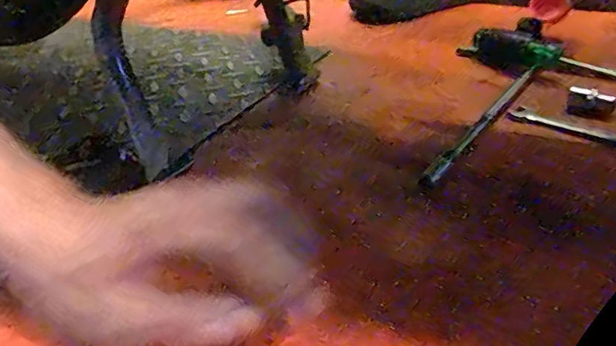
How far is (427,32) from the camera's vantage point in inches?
27.87

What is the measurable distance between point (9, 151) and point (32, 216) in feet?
0.153

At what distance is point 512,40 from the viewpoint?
0.597 meters

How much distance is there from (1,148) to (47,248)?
0.066 m

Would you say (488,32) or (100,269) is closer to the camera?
(100,269)

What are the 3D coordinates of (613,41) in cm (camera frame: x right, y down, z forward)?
(36.9, -15.9, 64.0)

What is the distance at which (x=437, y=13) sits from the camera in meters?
0.774

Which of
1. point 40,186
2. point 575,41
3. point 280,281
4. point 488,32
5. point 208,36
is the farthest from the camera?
point 208,36

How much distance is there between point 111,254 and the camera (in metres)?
0.241

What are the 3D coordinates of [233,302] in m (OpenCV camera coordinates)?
(-0.033, 0.056, 0.239)

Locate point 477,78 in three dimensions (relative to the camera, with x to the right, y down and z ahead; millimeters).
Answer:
(186, -104, 583)

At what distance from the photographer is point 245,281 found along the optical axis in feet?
0.781

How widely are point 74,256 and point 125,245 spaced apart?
2.5 cm

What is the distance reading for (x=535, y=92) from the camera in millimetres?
530

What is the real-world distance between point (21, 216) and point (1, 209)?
1.1 centimetres

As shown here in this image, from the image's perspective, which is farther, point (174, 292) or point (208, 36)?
point (208, 36)

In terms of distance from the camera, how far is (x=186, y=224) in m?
0.242

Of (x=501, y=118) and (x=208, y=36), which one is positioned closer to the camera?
(x=501, y=118)

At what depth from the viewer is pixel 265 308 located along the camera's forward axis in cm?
23.9

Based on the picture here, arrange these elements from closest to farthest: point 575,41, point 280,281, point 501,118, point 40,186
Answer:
point 280,281, point 40,186, point 501,118, point 575,41

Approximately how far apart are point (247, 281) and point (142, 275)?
0.154 feet

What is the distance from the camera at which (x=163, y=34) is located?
0.776 metres

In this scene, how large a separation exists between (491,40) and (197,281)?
0.503 metres
